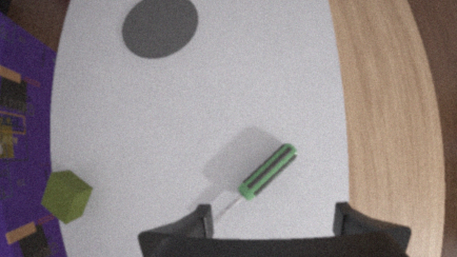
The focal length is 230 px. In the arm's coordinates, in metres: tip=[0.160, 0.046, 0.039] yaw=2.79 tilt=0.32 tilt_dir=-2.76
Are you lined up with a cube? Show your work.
Cube: pixel (66, 196)
Going straight down, the gripper lands at: (245, 191)
Offset right in the image ≈ -0.193 m
Offset up in the image ≈ -0.002 m
Image right, in the arm's axes = (cos(yaw), sin(yaw)) = (cos(2.79), sin(2.79)) = (-0.939, 0.344)
Image up, in the arm's axes = (-sin(yaw), cos(yaw)) = (-0.344, -0.939)
Move = offset right × image right + offset up × image up = -0.193 × (-0.939, 0.344) + (-0.002) × (-0.344, -0.939) = (0.182, -0.065) m
Target = tip + move = (0.160, 0.046) + (0.182, -0.065) = (0.342, -0.019) m
Distance to move = √(0.182² + (-0.065)²) = 0.193 m
Lined up (within 0.02 m)? 0.193 ≥ 0.02, so no
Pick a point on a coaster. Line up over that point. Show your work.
Coaster: pixel (160, 25)
Going straight down, the gripper lands at: (245, 191)
Offset right in the image ≈ -0.101 m
Offset up in the image ≈ 0.195 m
Image right, in the arm's axes = (cos(yaw), sin(yaw)) = (cos(2.79), sin(2.79)) = (-0.939, 0.344)
Image up, in the arm's axes = (-sin(yaw), cos(yaw)) = (-0.344, -0.939)
Move = offset right × image right + offset up × image up = -0.101 × (-0.939, 0.344) + 0.195 × (-0.344, -0.939) = (0.028, -0.218) m
Target = tip + move = (0.160, 0.046) + (0.028, -0.218) = (0.188, -0.172) m
Distance to move = √(0.028² + (-0.218)²) = 0.220 m
Lined up before moving (within 0.02 m)? 0.220 ≥ 0.02, so no
